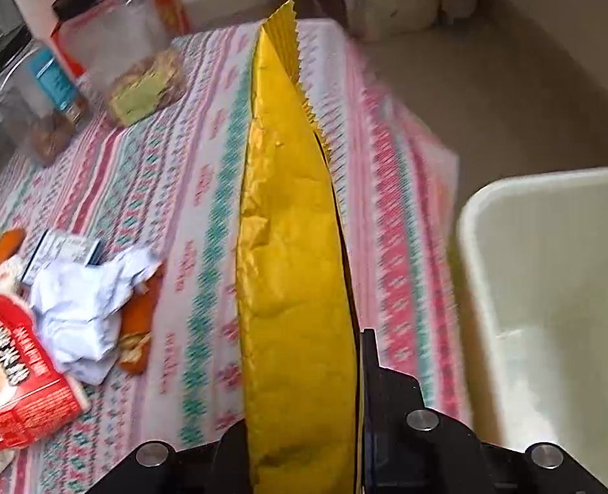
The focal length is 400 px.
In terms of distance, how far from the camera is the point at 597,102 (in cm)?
53.5

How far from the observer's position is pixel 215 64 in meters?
0.418

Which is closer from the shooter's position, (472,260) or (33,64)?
(472,260)

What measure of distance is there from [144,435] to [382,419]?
19.9 cm

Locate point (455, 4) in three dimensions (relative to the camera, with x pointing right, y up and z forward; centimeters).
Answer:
(33.6, 57.3, 75.6)

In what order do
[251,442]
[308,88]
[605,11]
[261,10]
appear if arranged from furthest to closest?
[261,10] > [605,11] > [308,88] > [251,442]

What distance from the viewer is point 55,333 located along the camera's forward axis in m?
0.206

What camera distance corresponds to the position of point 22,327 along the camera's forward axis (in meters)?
0.226

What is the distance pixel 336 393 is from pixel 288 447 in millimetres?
13

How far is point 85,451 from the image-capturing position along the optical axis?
21.8cm

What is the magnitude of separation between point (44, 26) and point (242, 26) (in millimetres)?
693

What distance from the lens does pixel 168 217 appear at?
309mm

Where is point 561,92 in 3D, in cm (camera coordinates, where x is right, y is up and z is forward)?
(50.7, 31.6, 63.2)

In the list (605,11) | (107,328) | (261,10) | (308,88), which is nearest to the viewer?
(107,328)

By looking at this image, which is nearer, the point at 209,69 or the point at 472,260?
the point at 472,260

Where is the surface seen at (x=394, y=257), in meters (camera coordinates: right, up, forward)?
(0.056, -0.006, 0.242)

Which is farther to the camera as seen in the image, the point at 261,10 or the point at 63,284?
the point at 261,10

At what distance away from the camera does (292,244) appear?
6.8 cm

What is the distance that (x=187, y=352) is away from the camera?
24.0cm

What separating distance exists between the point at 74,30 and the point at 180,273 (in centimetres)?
27.5

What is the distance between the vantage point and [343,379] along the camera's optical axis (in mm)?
68

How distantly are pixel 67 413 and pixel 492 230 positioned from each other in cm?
32.3

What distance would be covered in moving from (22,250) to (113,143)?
15.2 cm
